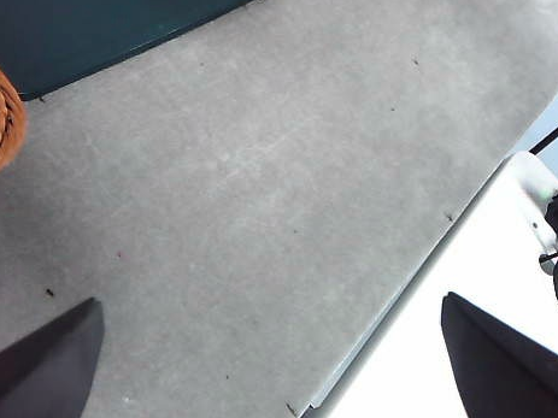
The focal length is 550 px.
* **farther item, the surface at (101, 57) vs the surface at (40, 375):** the surface at (101, 57)
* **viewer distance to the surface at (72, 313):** 4.4 inches
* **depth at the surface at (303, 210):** 15.9 inches
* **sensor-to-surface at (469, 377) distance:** 4.3 inches
